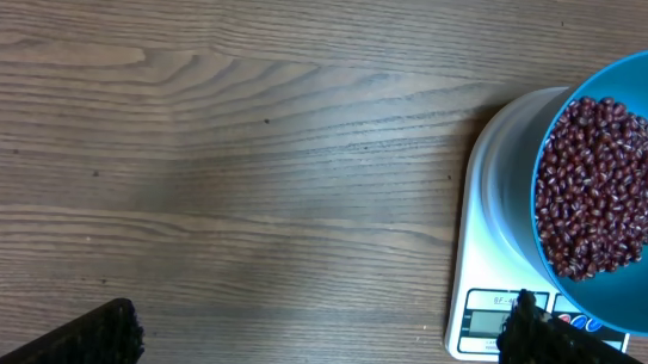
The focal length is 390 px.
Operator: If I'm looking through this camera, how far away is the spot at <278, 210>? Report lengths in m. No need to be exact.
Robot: 0.30 metres.
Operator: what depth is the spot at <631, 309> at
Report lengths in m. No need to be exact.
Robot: 0.24 metres.
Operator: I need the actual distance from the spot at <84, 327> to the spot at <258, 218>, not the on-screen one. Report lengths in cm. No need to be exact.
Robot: 23 centimetres.
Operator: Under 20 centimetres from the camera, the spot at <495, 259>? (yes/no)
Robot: No.
